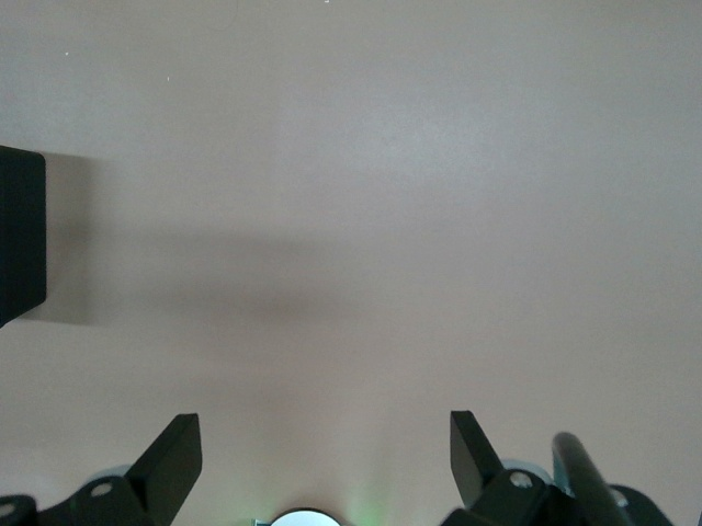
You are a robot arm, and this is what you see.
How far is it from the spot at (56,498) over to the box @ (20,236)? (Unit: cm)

46.4 cm

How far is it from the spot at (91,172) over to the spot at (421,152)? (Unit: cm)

48.0 cm

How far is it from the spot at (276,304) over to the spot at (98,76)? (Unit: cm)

40.8 cm

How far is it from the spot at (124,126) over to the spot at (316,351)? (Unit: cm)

43.3 cm

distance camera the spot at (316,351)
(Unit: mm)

668 mm

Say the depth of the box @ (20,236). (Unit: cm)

56.2 cm

